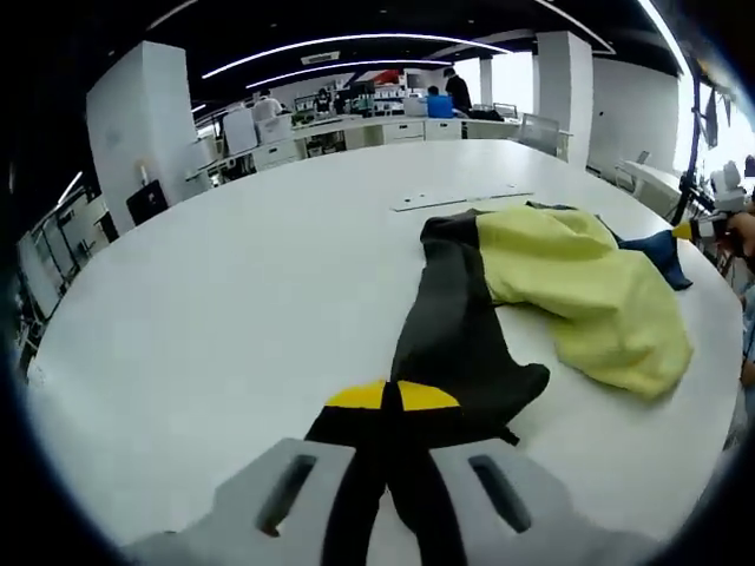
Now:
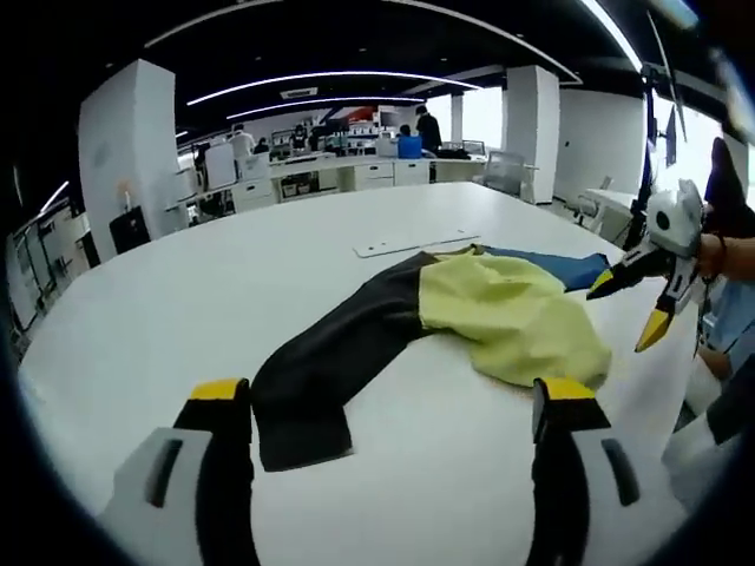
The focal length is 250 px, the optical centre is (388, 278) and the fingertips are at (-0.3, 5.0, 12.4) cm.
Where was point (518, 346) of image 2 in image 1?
[614, 330]
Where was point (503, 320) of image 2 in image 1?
[591, 292]
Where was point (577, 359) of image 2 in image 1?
[669, 353]
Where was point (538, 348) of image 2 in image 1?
[636, 335]
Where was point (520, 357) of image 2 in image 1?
[616, 347]
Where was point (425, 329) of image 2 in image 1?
[492, 302]
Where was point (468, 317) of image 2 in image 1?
[549, 287]
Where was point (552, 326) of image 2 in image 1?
[647, 303]
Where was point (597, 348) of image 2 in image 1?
[684, 340]
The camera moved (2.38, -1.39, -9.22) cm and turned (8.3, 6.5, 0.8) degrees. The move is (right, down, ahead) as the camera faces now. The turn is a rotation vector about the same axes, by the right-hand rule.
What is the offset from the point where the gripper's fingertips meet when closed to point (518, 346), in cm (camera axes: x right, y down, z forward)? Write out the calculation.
Match in image 1: (614, 330)
Lens distortion: too large to triangulate
Estimated depth ≈ 23.9 cm
Right of the camera ≈ 14.2 cm
Down from the camera ≈ 7.4 cm
Offset = (right, down, depth) - fingertips = (14.2, 7.4, 23.9) - (-0.3, 5.0, 12.4) = (14.5, 2.4, 11.5) cm
Would closing now pinch that exact spot? no
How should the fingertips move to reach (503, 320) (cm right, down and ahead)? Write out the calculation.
Match in image 1: (591, 292)
Lens distortion: too large to triangulate
Estimated depth ≈ 28.4 cm
Right of the camera ≈ 14.3 cm
Down from the camera ≈ 5.2 cm
Offset = (right, down, depth) - fingertips = (14.3, 5.2, 28.4) - (-0.3, 5.0, 12.4) = (14.6, 0.2, 16.0) cm
Would closing now pinch that exact spot? no
